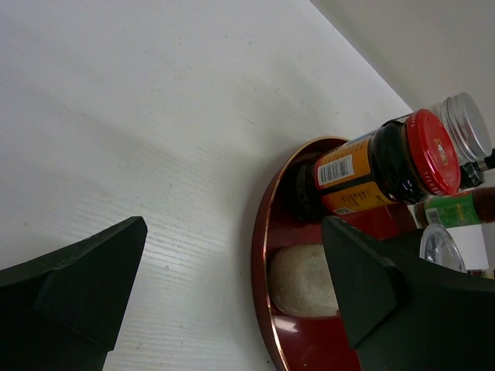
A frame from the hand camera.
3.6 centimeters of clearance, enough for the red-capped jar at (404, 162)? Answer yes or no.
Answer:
No
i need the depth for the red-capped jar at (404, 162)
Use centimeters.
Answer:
About 20.6 centimeters
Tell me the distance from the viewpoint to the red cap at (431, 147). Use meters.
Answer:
About 0.205 meters
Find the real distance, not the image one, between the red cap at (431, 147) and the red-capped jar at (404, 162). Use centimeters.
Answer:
About 2.1 centimeters
